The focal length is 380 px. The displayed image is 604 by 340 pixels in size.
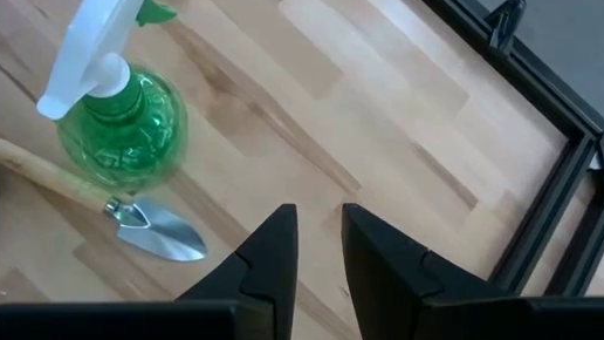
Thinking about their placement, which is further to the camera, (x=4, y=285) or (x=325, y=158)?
(x=325, y=158)

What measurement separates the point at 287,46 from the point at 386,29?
0.372 ft

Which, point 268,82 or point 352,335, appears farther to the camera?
point 268,82

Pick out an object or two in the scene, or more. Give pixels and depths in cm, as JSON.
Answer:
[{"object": "spray bottle", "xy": [118, 114], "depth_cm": 21.8}, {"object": "trowel", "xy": [105, 203], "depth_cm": 27.9}]

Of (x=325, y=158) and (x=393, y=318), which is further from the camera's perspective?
(x=325, y=158)

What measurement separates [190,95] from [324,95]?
0.124 metres

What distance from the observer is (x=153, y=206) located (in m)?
0.295

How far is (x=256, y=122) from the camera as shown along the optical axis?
0.340m

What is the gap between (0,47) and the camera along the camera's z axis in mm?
297

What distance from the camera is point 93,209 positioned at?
279 millimetres

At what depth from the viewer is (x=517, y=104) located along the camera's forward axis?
42.2 cm

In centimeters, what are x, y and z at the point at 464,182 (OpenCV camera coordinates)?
(15.9, 1.2, 38.1)

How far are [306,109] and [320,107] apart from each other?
0.56 inches

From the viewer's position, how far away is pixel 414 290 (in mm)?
64

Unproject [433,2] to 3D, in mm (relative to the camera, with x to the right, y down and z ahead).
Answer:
(145, -185, 420)

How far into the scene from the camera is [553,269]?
376mm

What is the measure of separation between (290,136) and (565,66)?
187.6 centimetres

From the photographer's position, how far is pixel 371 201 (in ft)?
1.149
